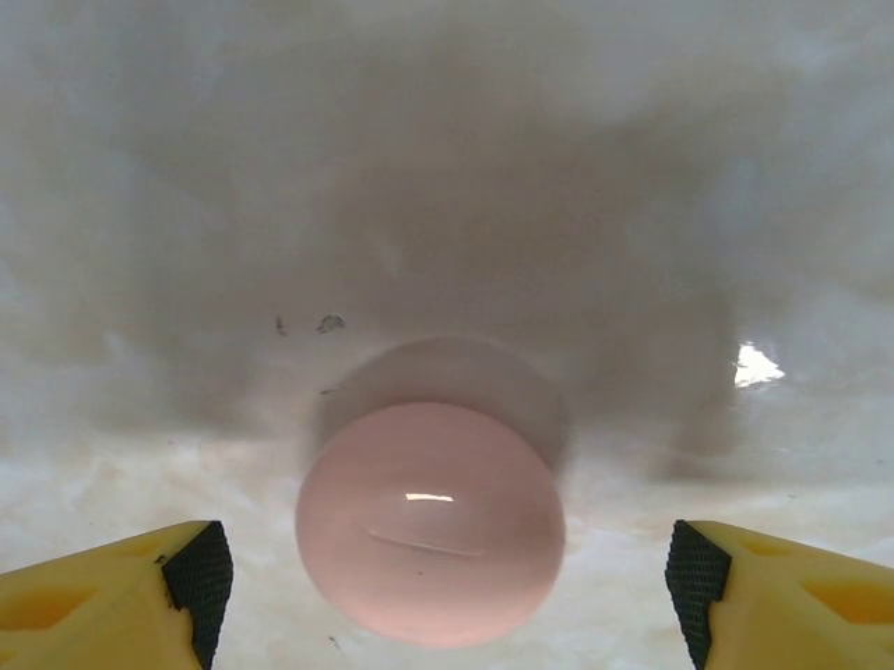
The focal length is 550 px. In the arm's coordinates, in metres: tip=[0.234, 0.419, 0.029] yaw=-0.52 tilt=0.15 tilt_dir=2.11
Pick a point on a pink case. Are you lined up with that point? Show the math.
Pink case: pixel (430, 524)
Going straight down, the gripper lands at: (451, 548)
Offset right in the image: about -0.003 m
Offset up in the image: about 0.004 m
Image right, in the arm's axes = (cos(yaw), sin(yaw)) = (cos(-0.52), sin(-0.52)) = (0.868, -0.497)
Image up, in the arm's axes = (-sin(yaw), cos(yaw)) = (0.497, 0.868)
Move = offset right * image right + offset up * image up = -0.003 * (0.868, -0.497) + 0.004 * (0.497, 0.868) = (-0.001, 0.005) m
Goal = tip + move = (0.234, 0.419) + (-0.001, 0.005) = (0.233, 0.424) m
Distance to move = sqrt((-0.001)^2 + 0.005^2) = 0.005 m
Lined up (within 0.02 m)? 0.005 < 0.02, so yes
